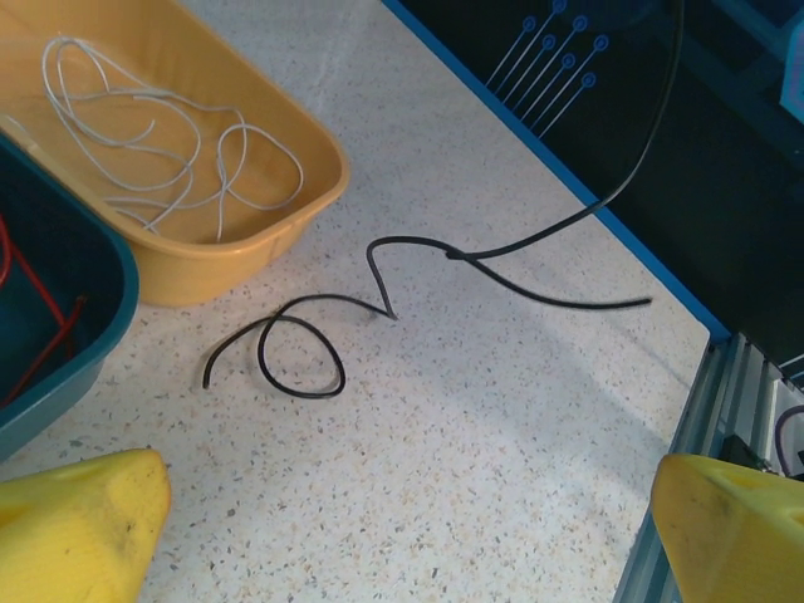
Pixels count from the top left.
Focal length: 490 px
Question: For someone facing the lens head-on, which arm, right or left, would have to reach across their body to touch the orange plastic tray @ (155,38)?
Answer: left

Question: Panning which way, left or right, would bring the orange plastic tray @ (155,38) through the centre of the view before it exits?
Answer: left

